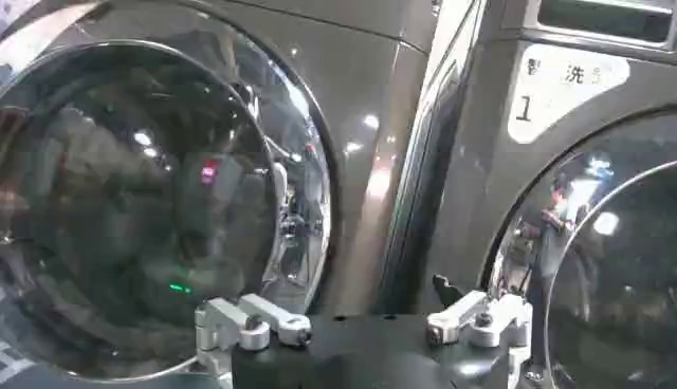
In camera coordinates, the point at (39, 32) has a depth of 451 millimetres.
From the look of it, the point at (29, 52) is 449 millimetres from the camera.
The camera depth at the point at (85, 32) is 460 millimetres.
The point at (28, 81) has a depth from the camera of 457 millimetres.
In the real scene, the point at (28, 81) and the point at (85, 32) are separated by 99 millimetres, point to point.
As the crow flies, the point at (29, 52) to the point at (39, 32) is 30 millimetres.
